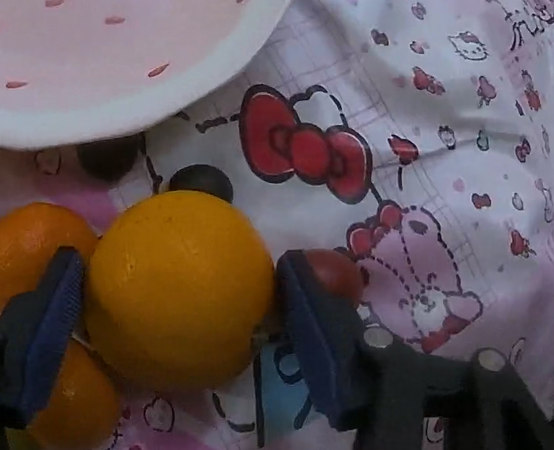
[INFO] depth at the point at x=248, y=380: 0.138 m
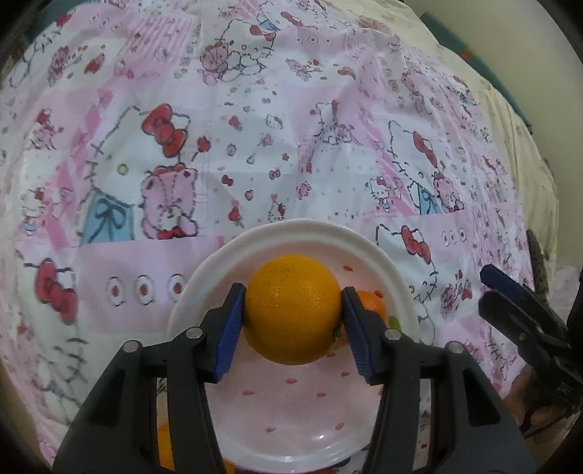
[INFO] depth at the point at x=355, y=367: 0.163 m
